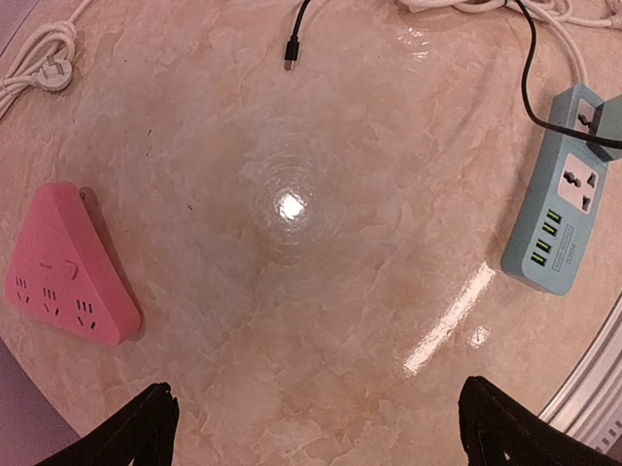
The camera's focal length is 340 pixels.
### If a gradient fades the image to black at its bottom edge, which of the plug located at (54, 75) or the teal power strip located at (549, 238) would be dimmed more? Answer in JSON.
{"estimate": "the teal power strip"}

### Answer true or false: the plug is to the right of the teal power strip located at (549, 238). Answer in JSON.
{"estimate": "false"}

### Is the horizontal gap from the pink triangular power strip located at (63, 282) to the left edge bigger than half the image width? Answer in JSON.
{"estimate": "no"}

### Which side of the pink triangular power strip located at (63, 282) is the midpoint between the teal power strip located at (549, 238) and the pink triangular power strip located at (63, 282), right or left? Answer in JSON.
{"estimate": "right"}

